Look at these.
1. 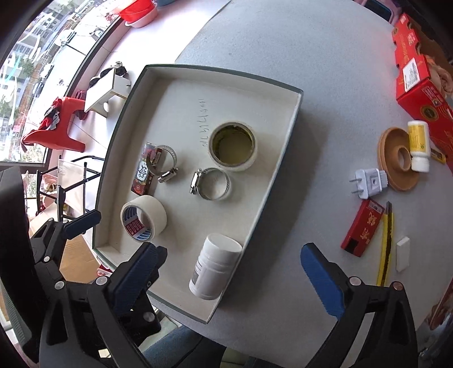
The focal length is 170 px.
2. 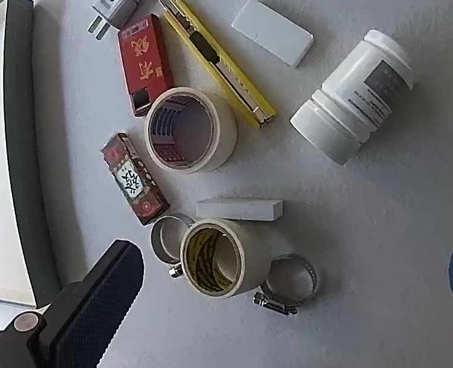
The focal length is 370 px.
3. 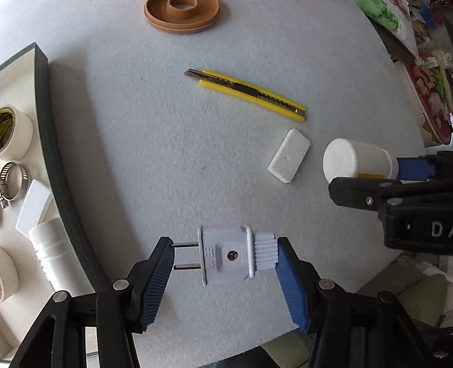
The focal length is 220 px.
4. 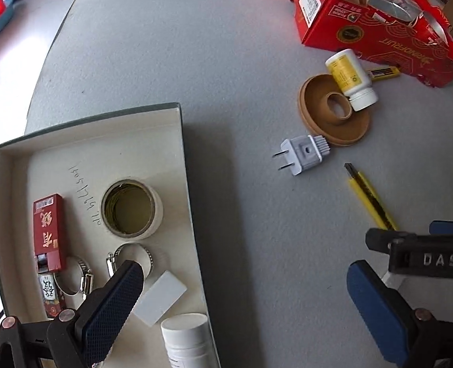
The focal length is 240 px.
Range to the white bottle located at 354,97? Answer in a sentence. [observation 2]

From the lens, the white bottle located at 354,97 is about 0.171m away.

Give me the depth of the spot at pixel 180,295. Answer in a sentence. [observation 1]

The depth at the spot at pixel 180,295 is 0.204m.

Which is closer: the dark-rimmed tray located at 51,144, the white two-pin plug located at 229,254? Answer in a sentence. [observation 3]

Between the dark-rimmed tray located at 51,144 and the white two-pin plug located at 229,254, the one more in the foreground is the white two-pin plug.

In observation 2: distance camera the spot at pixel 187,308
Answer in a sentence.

The depth of the spot at pixel 187,308 is 0.264m.

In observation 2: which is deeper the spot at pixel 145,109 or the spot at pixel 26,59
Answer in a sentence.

Between the spot at pixel 145,109 and the spot at pixel 26,59, the more distant from the lens is the spot at pixel 26,59.

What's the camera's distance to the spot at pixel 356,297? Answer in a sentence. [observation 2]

In camera coordinates, the spot at pixel 356,297 has a depth of 0.215m.

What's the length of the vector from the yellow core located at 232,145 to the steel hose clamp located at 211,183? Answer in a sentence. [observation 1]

The steel hose clamp located at 211,183 lies at a distance from the yellow core located at 232,145 of about 0.046m.

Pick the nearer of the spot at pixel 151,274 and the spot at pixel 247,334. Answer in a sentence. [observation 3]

Between the spot at pixel 247,334 and the spot at pixel 151,274, the nearer to the camera turns out to be the spot at pixel 151,274.

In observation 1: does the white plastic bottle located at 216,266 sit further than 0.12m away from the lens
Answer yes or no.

Yes

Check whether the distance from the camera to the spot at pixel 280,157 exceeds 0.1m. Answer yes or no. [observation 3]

Yes

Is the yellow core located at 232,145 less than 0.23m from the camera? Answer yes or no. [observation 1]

Yes

